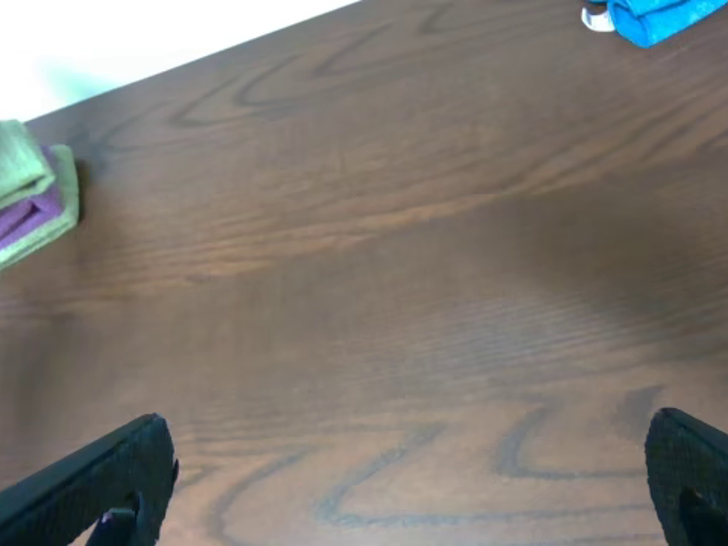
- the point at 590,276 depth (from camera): 0.38 m
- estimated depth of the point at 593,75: 0.45 m
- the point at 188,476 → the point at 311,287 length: 0.19 m
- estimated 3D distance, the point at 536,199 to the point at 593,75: 0.15 m
